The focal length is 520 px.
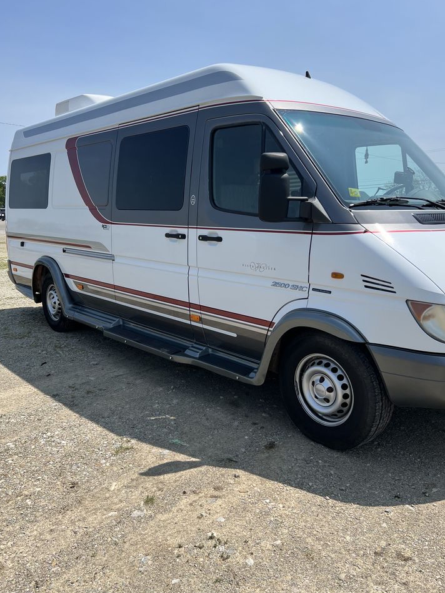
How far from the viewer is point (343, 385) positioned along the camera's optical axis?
3620 millimetres

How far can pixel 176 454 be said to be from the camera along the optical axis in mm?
3712

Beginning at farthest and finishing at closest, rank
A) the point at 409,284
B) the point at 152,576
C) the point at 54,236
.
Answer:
1. the point at 54,236
2. the point at 409,284
3. the point at 152,576

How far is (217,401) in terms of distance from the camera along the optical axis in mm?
4646

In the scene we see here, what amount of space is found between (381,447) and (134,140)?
3.75m

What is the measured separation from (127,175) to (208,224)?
4.95 ft

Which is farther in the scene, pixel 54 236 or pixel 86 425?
pixel 54 236

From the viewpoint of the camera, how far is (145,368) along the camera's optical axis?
5.57 m

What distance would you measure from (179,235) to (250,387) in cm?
161

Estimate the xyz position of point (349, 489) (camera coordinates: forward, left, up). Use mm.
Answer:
(3272, -803, -1221)

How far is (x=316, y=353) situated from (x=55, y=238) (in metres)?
4.45

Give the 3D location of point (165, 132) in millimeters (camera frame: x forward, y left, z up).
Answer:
(4878, 542, 1557)

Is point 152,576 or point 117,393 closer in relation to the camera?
point 152,576

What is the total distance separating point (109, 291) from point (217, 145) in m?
2.36

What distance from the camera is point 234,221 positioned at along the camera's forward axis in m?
4.12

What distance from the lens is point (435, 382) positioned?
3138 millimetres

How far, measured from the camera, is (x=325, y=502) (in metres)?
3.14

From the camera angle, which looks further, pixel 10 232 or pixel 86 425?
pixel 10 232

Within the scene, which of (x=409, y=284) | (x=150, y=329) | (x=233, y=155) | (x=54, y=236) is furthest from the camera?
(x=54, y=236)

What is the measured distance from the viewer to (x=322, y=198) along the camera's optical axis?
11.5 ft

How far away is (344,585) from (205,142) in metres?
3.40

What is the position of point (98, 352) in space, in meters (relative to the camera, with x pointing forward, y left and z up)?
(6.23, 1.49, -0.68)

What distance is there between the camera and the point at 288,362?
153 inches
